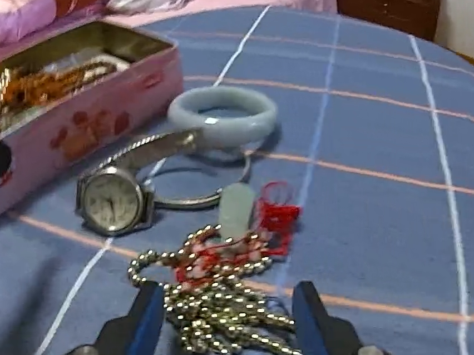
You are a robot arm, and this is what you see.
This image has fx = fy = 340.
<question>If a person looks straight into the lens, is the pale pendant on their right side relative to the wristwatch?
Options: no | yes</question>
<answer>no</answer>
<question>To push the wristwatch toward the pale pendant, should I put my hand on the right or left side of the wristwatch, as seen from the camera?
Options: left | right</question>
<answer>left</answer>
